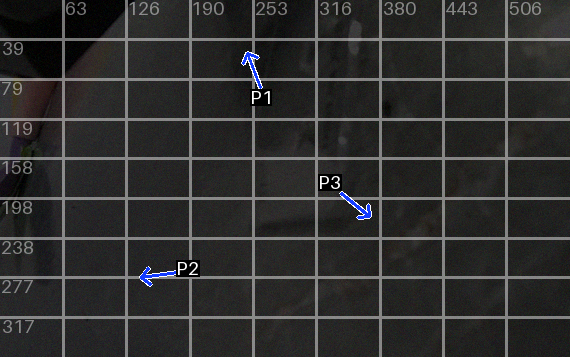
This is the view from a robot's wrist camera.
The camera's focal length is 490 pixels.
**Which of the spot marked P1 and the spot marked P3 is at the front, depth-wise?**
the spot marked P3

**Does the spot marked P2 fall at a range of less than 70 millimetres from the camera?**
no

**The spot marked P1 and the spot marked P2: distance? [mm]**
62 millimetres

